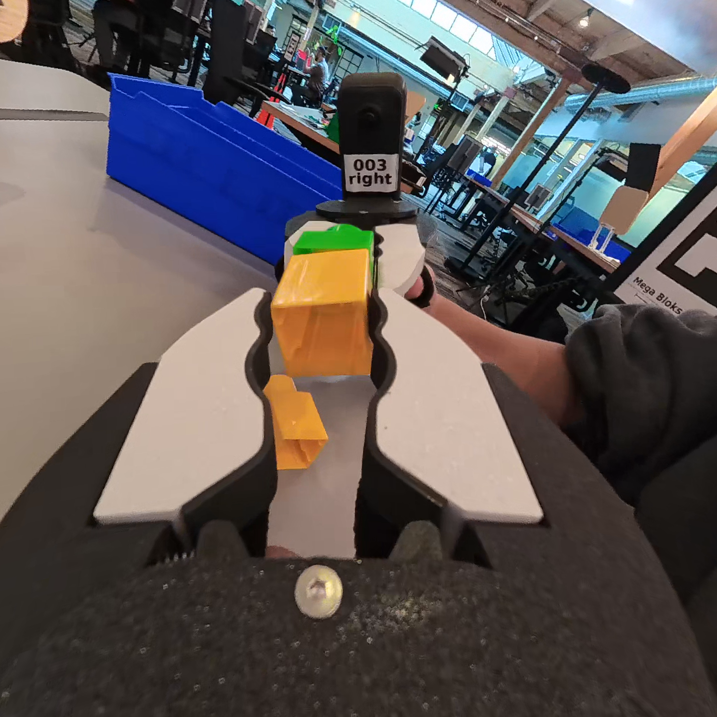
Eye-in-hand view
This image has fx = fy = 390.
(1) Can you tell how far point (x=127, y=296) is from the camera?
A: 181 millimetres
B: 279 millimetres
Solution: B: 279 millimetres
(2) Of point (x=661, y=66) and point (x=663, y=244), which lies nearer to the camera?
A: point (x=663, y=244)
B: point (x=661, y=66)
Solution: A: point (x=663, y=244)
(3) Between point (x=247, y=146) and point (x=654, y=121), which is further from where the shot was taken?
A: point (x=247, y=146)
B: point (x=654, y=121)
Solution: B: point (x=654, y=121)
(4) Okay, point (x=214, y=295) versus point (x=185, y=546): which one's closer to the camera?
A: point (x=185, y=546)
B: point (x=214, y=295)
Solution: A: point (x=185, y=546)
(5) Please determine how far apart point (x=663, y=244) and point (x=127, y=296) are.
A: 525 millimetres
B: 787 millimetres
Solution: B: 787 millimetres
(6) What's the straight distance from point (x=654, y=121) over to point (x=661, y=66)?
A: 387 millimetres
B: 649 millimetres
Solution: B: 649 millimetres
